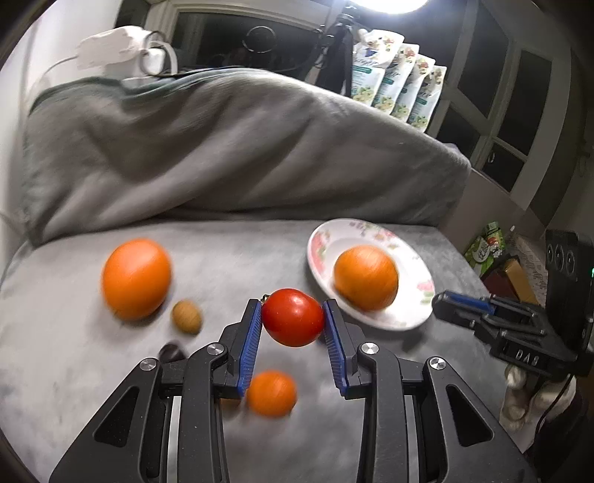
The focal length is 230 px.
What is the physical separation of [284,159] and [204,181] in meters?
0.10

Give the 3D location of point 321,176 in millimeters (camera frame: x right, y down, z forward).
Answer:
(40, -98, 305)

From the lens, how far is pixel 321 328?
112mm

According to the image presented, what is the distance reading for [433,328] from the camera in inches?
9.59

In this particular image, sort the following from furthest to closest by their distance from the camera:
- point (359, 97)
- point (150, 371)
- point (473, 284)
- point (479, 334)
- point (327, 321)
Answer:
point (359, 97)
point (473, 284)
point (479, 334)
point (327, 321)
point (150, 371)

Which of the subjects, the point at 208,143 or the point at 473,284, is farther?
the point at 473,284

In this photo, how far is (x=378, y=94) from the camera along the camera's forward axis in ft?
1.39

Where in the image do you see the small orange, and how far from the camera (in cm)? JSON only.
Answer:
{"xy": [271, 392], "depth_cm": 13.3}

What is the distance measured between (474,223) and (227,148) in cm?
76.5

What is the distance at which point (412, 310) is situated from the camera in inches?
9.32

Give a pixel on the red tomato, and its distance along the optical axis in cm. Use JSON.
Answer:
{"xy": [293, 317], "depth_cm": 10.8}

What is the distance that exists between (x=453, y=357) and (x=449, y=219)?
1.422 ft

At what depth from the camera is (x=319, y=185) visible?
0.31m

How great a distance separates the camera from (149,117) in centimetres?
17.2

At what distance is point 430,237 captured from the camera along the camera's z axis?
0.43m

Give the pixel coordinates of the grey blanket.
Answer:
(111, 371)

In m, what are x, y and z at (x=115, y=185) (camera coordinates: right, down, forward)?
(-0.222, -0.077, 0.215)

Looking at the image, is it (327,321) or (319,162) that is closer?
(327,321)

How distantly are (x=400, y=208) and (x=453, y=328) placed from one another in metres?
0.25

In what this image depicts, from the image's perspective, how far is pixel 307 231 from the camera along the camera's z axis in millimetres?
332
